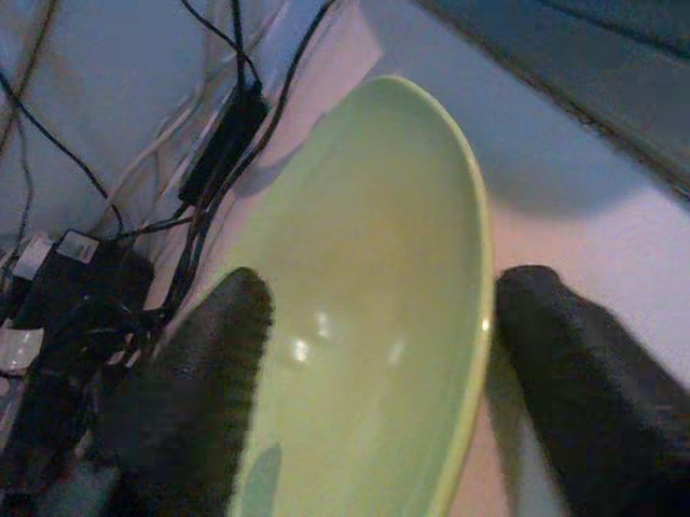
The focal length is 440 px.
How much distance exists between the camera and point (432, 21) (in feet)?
0.72

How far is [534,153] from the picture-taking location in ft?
0.40

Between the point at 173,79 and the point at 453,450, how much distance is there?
457 millimetres

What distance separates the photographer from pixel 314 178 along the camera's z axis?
20.9 cm

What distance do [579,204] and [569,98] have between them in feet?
0.13

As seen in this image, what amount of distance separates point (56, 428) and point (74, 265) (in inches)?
7.54

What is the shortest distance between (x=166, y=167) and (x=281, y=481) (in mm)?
428

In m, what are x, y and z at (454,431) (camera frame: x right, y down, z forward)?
(0.017, 0.025, 0.067)

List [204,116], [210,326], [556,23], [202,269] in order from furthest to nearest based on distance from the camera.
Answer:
[204,116]
[202,269]
[556,23]
[210,326]

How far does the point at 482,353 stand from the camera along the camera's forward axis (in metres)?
0.08

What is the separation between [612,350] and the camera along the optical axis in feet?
0.22

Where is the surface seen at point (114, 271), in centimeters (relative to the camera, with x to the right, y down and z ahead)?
(-25.7, 0.8, 48.9)

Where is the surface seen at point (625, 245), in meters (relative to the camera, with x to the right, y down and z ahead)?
(0.060, -0.004, 0.093)

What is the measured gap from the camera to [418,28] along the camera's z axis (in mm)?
228

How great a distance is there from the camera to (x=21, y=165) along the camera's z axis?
47.0 centimetres

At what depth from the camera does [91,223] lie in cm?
53.1

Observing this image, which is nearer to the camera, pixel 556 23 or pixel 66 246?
pixel 556 23

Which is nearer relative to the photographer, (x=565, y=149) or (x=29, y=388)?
(x=565, y=149)

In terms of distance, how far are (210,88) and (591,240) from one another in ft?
1.39

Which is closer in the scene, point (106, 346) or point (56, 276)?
point (106, 346)

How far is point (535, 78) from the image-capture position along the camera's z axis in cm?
13.8

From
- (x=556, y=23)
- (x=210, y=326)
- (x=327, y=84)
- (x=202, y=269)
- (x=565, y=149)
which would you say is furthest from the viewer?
(x=202, y=269)

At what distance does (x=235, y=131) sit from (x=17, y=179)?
0.873ft
